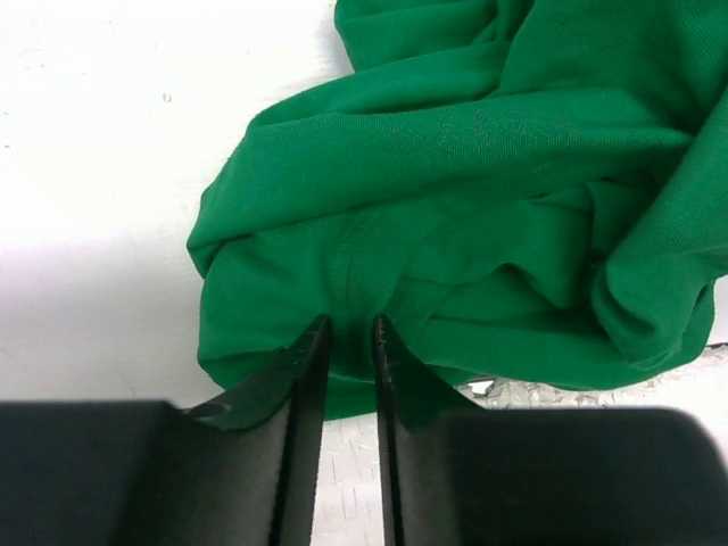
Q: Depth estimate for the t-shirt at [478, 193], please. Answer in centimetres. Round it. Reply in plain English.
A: I'd estimate 15 cm.
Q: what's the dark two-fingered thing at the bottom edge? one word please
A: gripper
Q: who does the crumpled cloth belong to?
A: i can't tell who owns it from the photo.
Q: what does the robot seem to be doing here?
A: it seems to be handling a crumpled piece of green fabric, maybe to pick it up or fold it.
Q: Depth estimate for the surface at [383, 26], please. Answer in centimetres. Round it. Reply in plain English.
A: I'd estimate 17 cm.
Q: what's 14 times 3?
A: it's 42
